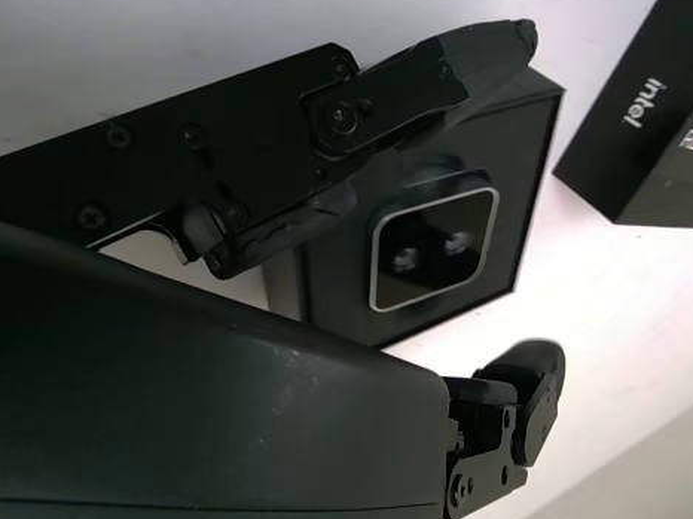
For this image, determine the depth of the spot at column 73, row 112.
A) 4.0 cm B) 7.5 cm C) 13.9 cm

C

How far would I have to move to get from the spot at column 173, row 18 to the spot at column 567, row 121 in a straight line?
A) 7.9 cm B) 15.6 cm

B

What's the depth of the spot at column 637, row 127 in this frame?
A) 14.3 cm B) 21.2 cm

B

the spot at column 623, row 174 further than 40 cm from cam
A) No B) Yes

A

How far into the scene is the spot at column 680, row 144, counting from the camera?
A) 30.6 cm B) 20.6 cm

B

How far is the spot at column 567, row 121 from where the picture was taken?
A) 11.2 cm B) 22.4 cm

B

